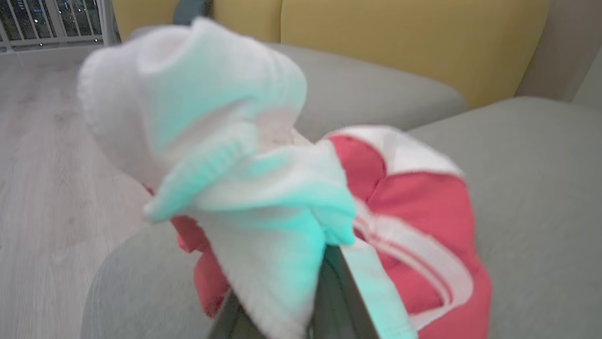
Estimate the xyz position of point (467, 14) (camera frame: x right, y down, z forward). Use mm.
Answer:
(519, -482, 829)

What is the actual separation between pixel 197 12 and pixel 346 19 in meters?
1.45

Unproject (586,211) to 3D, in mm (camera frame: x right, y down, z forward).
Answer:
(290, 42, 274)

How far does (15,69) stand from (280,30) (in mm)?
2722

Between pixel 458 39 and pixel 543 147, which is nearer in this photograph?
pixel 543 147

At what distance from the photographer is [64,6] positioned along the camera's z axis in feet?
9.08

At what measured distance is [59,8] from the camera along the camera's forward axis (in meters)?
2.75

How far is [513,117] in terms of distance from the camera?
0.50 m

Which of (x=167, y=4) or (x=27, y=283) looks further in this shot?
(x=167, y=4)

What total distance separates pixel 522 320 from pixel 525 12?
0.99 m

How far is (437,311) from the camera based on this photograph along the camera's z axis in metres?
0.14

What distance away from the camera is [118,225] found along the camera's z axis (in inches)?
29.70

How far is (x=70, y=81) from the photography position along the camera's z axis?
201.4 cm

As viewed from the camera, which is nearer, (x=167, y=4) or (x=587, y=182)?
(x=587, y=182)

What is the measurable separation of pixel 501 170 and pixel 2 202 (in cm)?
130.3

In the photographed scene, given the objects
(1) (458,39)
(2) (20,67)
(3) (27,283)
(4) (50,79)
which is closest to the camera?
(3) (27,283)

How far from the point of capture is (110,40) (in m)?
2.80

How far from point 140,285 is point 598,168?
54.5cm

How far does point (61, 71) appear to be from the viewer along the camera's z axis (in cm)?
231.8

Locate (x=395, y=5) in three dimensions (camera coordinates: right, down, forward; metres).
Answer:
(0.351, -0.611, 0.993)

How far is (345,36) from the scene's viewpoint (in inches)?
47.33

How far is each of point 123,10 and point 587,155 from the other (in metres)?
2.94

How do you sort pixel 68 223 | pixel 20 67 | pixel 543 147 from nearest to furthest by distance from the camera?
pixel 543 147
pixel 68 223
pixel 20 67
